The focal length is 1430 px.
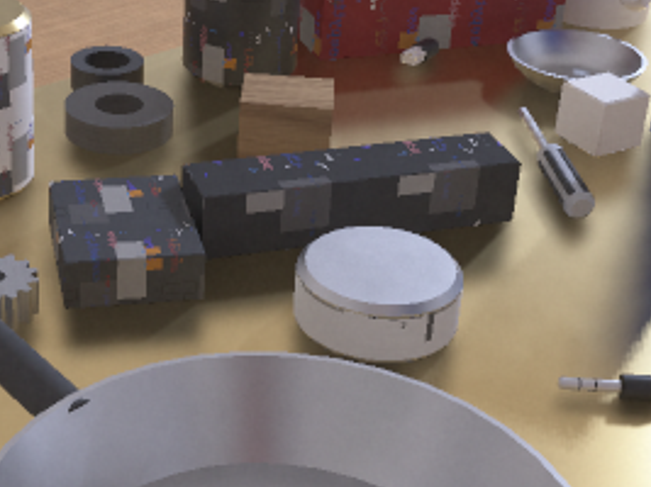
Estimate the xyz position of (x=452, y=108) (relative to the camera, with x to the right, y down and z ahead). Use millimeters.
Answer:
(87, -93, 992)

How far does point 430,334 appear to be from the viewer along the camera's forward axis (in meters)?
0.715

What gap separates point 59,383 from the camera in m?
0.605

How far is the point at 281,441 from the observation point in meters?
0.639

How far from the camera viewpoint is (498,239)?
837mm

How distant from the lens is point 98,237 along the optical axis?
2.452ft

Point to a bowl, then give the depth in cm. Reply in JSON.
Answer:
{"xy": [574, 57], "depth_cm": 106.8}

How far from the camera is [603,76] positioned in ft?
3.144

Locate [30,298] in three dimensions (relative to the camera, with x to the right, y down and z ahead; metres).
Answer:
(-0.150, 0.028, 0.717)

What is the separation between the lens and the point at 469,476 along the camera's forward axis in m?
0.612

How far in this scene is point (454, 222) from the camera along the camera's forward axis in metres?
0.842
